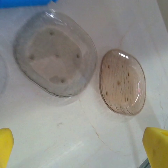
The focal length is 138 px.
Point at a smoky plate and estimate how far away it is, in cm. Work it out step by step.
Position in the image: (56, 52)
Edge pixels: (21, 26), (90, 80)
Size in pixels = sqrt((90 - 21)^2 + (80 - 26)^2) = 88 px
Physical size: about 15.8 cm
Distance from the camera = focal length * physical size / size in pixels = 138 * 15.8 / 88 = 24.8 cm
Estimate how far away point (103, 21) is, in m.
0.330
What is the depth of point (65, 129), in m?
0.236
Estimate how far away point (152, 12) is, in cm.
45.8
